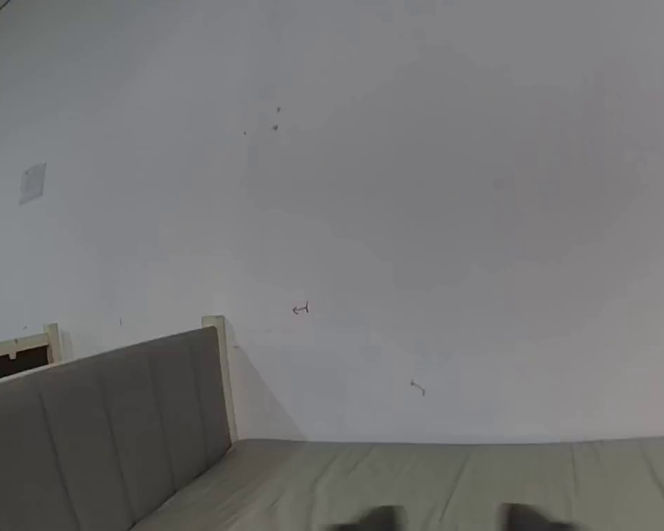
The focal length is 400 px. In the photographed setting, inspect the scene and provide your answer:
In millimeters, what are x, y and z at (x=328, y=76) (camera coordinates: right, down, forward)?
(-41, -569, 1140)

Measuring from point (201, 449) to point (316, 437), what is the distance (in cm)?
34.4

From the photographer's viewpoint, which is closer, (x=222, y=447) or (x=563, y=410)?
(x=563, y=410)

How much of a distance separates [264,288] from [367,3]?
0.94 m

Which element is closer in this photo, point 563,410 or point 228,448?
point 563,410

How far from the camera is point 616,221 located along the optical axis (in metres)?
0.89

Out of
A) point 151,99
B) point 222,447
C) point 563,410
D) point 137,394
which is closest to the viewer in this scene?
point 137,394

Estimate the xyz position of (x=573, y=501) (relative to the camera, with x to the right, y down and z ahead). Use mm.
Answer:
(468, 471, 587)

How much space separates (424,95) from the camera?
1.05 m

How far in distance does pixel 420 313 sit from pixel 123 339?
1.05 m

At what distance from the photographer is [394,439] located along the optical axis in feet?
3.40

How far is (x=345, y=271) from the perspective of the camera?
1.10 metres

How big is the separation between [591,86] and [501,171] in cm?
39.8

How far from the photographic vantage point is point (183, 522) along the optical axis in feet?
2.23

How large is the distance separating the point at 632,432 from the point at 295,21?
1.66 m

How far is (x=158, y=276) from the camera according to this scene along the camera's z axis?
4.210 ft

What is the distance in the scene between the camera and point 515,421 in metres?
0.94

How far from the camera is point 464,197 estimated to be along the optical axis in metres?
1.01

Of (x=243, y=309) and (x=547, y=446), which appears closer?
(x=547, y=446)

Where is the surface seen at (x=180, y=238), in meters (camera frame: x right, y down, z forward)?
(-0.493, -0.100, 1.260)

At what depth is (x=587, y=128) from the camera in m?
0.92

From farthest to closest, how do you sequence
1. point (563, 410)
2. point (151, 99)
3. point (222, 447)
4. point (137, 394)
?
point (151, 99) → point (222, 447) → point (563, 410) → point (137, 394)

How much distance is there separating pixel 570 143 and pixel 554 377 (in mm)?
663
